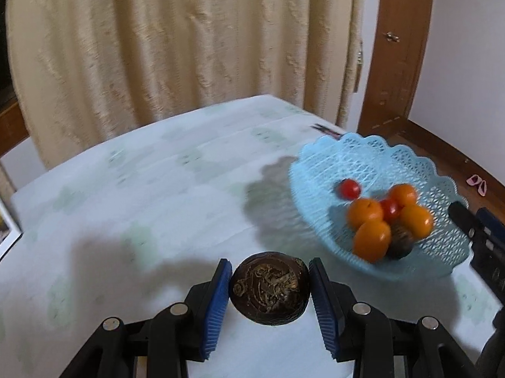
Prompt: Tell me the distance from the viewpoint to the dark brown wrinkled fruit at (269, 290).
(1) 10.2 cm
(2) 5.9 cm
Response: 1

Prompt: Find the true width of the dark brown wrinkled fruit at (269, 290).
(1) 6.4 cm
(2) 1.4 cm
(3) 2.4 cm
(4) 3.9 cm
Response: 4

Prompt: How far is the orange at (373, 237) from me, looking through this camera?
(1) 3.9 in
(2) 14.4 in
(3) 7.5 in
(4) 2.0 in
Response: 3

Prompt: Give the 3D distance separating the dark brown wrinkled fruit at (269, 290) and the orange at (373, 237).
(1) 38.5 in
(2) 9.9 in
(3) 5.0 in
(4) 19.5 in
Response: 3

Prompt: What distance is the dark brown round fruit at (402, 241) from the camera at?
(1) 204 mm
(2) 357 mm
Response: 1

